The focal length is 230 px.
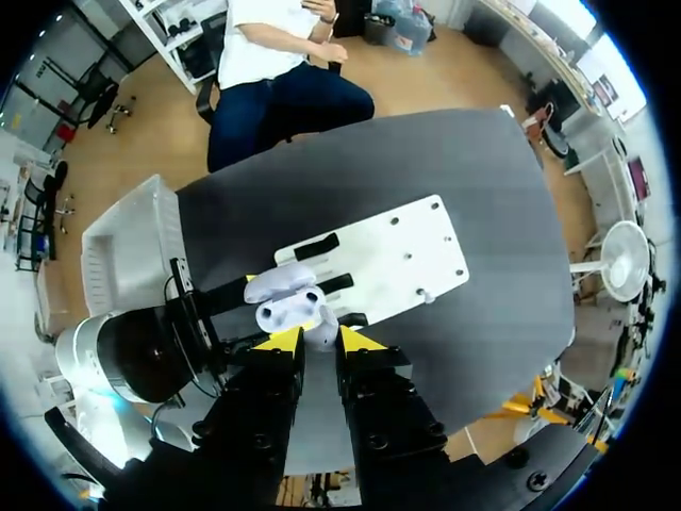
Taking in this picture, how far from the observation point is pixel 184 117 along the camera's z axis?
1.291 m

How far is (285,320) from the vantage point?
0.146 meters

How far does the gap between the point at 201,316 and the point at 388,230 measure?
29.1 centimetres

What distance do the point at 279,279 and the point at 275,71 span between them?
0.854m

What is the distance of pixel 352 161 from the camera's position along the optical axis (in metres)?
0.374

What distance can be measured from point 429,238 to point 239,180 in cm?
34.8

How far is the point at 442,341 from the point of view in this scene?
13.02 inches

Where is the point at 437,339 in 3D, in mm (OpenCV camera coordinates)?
(189, 156, 332)

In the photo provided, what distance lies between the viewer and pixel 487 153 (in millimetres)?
366

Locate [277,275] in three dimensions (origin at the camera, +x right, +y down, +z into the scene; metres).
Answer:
(-0.032, 0.017, 0.139)

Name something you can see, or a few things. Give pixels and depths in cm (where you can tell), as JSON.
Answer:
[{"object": "small lavender earbud", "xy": [320, 327]}, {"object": "open case", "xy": [282, 303], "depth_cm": 14.6}]

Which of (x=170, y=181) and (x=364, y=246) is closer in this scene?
(x=364, y=246)

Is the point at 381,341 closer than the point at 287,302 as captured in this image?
No

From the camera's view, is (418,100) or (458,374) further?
(418,100)

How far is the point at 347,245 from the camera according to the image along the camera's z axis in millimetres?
350

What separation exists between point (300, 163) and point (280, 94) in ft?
1.683

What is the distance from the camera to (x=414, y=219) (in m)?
0.351

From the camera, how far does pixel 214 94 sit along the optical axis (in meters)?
1.207
